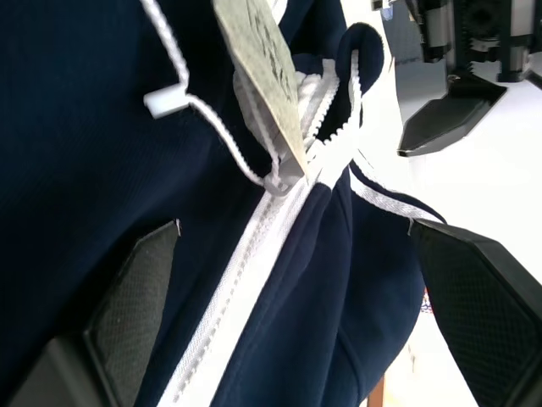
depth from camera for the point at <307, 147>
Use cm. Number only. 12.9
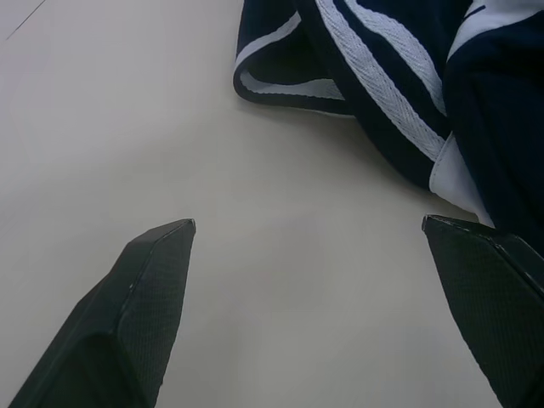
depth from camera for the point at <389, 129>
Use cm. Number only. 15.7
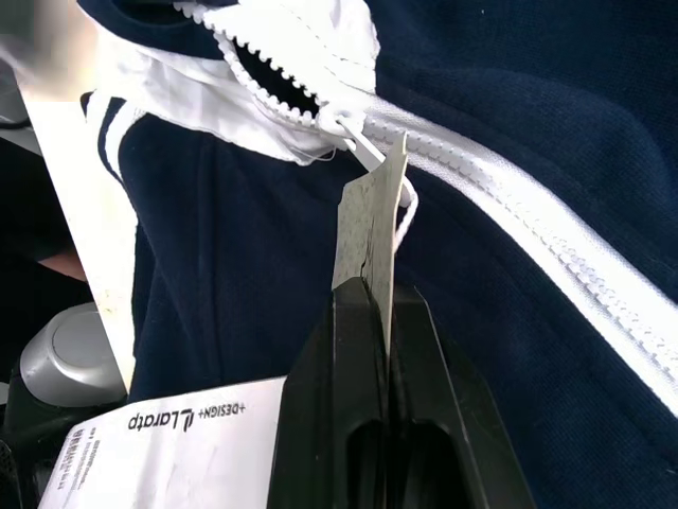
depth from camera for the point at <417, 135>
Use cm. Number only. 10.7
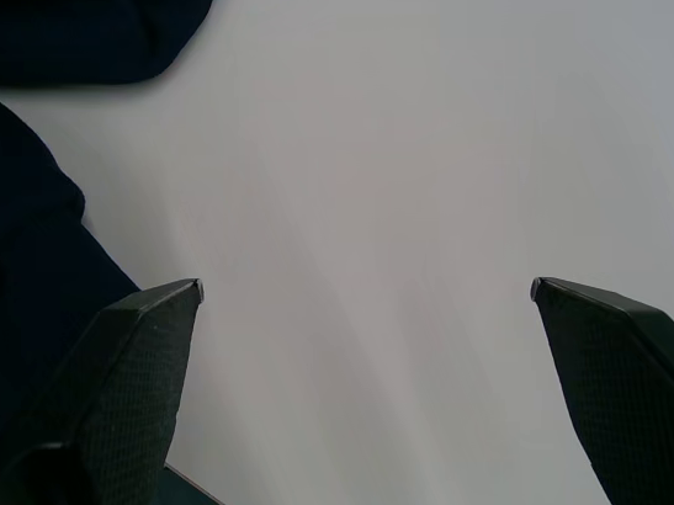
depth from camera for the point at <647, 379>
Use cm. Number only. 6.7
